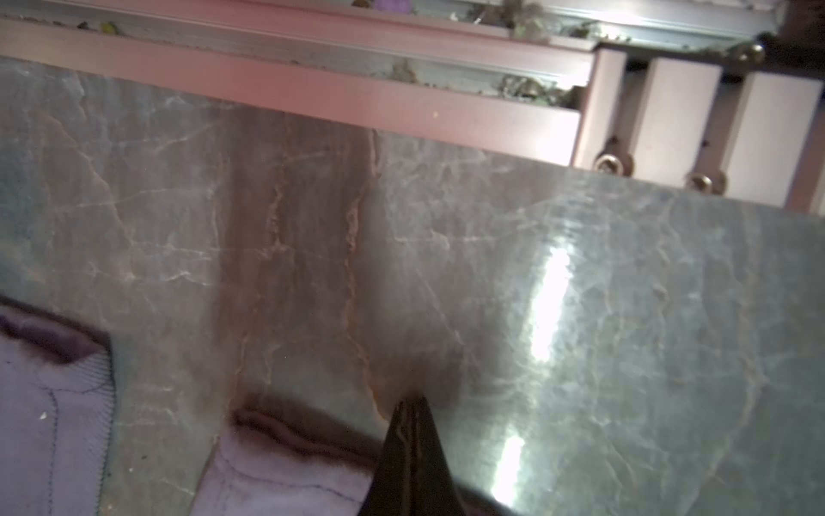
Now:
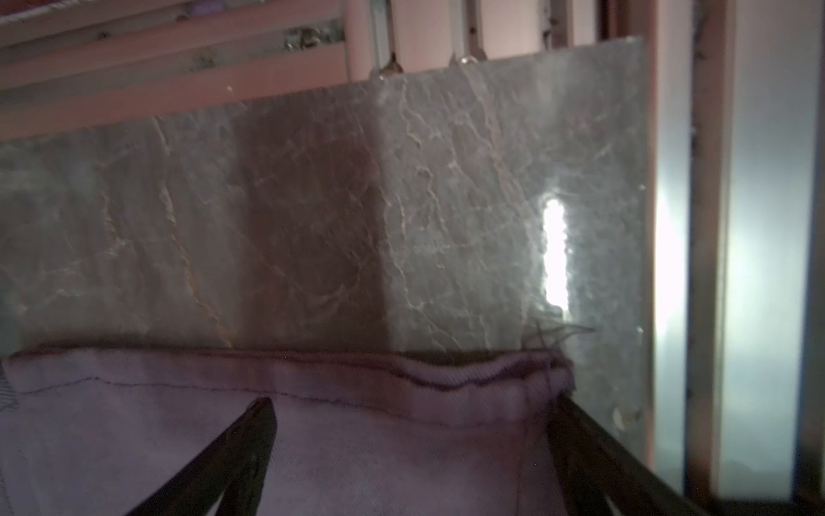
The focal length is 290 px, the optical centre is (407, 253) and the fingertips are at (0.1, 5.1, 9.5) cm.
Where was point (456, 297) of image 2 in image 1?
[647, 427]
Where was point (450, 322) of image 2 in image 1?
[630, 449]
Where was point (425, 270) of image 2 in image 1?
[623, 389]
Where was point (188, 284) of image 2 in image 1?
[345, 317]
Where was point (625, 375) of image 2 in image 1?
out of view
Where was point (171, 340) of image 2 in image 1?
[302, 367]
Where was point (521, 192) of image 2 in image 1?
[757, 347]
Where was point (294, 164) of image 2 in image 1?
[517, 234]
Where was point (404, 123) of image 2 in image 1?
[658, 237]
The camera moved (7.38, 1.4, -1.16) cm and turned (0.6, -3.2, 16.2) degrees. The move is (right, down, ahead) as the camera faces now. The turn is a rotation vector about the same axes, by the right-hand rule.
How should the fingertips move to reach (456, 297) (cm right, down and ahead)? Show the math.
Match in image 1: (647, 427)
Lens distortion: small
Without the rotation = (647, 427) rotated by (-0.6, 3.2, -16.2) degrees = (720, 360)
Disparity in x = 720 - 456 = 264 px
Pixels from centre = 720 - 407 = 313 px
Depth = (focal length * move right - pixels from centre * move ahead) / disparity = (290 * 7.38 - 313 * (-1.16)) / 264 = (2140.2 - (-363.08)) / 264 = 2503.28 / 264 = 9.5 cm
Right of the camera = (x - centre x) * depth / focal length = (456 - 407) * 9.5 / 290 = 1.6 cm
Down from the camera = (y - centre y) * depth / focal length = (297 - 253) * 9.5 / 290 = 1.4 cm
Offset = (right, down, depth) - fingertips = (1.6, 1.4, 9.5) - (0.1, 5.1, 9.5) = (1.5, -3.7, 0.0) cm
If I closed now, would that point be between the fingertips? no
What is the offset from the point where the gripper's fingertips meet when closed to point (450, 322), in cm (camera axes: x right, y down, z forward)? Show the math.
Match in image 1: (630, 449)
Lens distortion: small
Without the rotation = (630, 449) rotated by (-0.6, 3.2, -16.2) degrees = (708, 387)
Disparity in x = 708 - 450 = 258 px
Pixels from centre = 708 - 407 = 301 px
Depth = (focal length * move right - pixels from centre * move ahead) / disparity = (290 * 7.38 - 301 * (-1.16)) / 258 = (2140.2 - (-349.16)) / 258 = 2489.36 / 258 = 9.6 cm
Right of the camera: about 1.4 cm
Down from the camera: about 2.1 cm
Offset = (right, down, depth) - fingertips = (1.4, 2.1, 9.6) - (0.1, 5.1, 9.5) = (1.3, -3.0, 0.1) cm
If I closed now, would that point be between the fingertips? no
